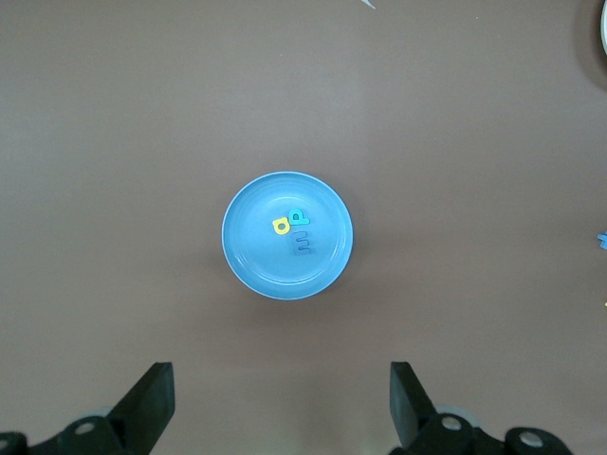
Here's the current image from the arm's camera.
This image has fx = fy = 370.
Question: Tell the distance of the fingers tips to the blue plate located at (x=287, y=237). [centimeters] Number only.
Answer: 40.9

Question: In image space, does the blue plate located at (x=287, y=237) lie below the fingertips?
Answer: no

